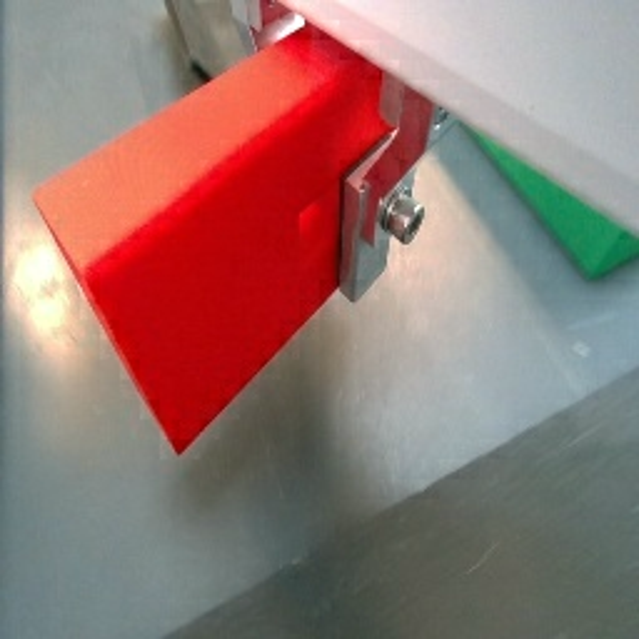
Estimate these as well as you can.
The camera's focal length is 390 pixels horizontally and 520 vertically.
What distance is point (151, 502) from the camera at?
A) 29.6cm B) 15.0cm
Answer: B
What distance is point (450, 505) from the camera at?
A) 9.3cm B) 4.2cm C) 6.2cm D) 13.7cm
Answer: D
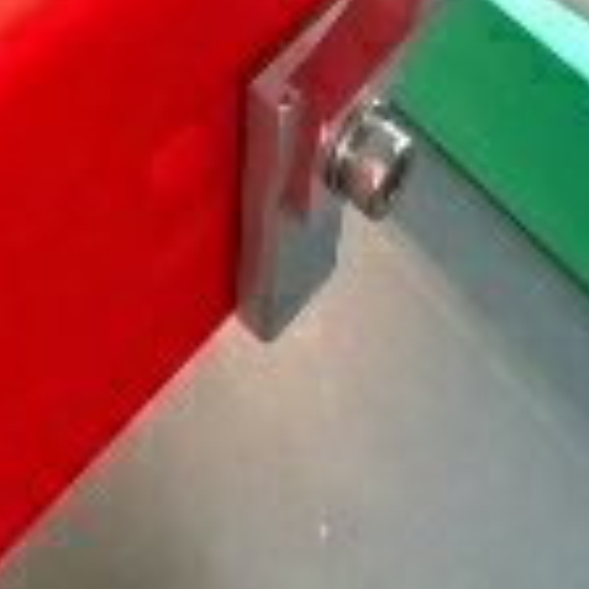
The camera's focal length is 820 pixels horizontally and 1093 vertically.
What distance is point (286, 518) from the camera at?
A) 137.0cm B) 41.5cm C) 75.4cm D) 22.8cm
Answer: D
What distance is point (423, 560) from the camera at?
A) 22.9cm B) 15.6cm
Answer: A
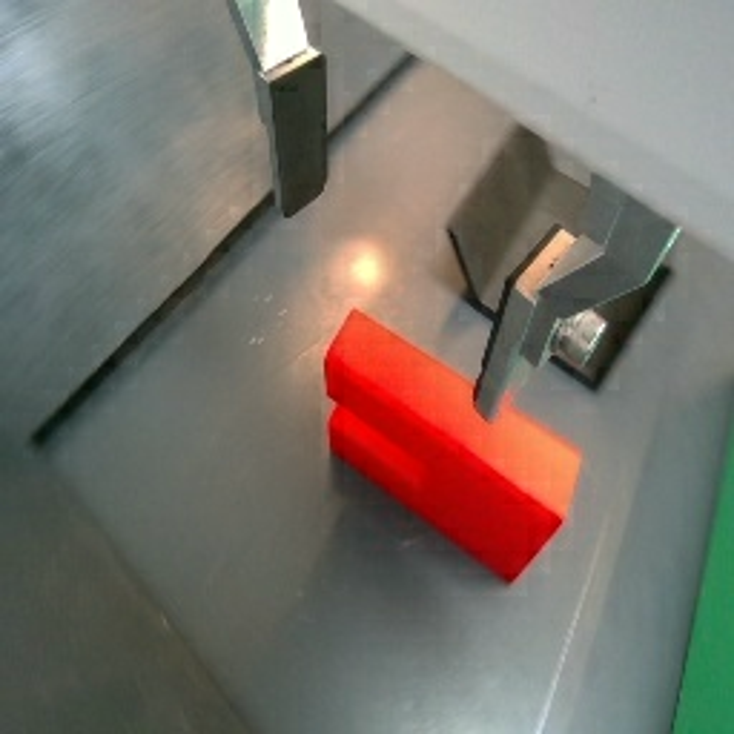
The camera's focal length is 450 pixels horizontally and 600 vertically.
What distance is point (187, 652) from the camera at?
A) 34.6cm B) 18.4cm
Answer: B
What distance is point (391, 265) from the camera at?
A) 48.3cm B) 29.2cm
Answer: B
